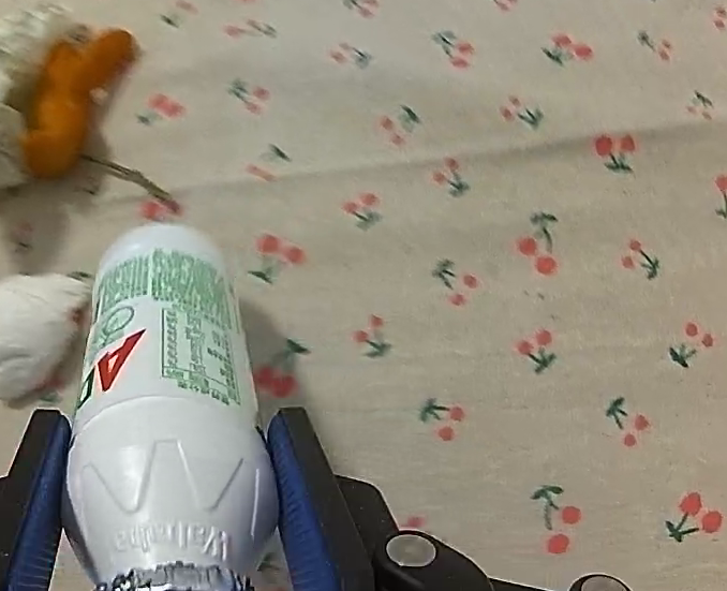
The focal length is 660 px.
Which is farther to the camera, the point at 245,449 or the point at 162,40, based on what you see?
the point at 162,40

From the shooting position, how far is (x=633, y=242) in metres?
0.192

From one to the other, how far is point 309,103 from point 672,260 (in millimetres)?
131

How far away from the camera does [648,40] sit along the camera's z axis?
0.706ft

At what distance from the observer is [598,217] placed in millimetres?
196

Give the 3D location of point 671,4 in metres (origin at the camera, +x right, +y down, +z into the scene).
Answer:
(0.127, -0.105, 0.219)

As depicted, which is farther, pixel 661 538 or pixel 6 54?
pixel 6 54

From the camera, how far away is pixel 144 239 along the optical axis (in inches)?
5.69

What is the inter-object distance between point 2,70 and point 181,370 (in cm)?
16.3

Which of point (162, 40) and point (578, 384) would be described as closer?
point (578, 384)

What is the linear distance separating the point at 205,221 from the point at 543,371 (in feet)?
0.378

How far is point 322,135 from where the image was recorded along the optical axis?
216 millimetres

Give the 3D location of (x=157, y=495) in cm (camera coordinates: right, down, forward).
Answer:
(-2.8, 2.8, 8.7)

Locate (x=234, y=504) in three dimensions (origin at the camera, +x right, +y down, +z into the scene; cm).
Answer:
(-1.8, 3.1, 9.2)

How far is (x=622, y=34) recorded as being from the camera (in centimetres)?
21.7

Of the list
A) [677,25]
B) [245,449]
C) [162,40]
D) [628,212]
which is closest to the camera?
[245,449]

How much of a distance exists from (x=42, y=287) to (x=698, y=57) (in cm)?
24.5

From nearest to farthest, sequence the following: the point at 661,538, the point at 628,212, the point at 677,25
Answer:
the point at 661,538
the point at 628,212
the point at 677,25

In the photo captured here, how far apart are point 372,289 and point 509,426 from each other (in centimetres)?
5.7

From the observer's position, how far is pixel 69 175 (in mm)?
222

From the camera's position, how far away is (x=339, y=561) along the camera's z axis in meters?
0.080

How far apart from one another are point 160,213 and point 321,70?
0.076 m

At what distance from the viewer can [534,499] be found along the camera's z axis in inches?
6.69
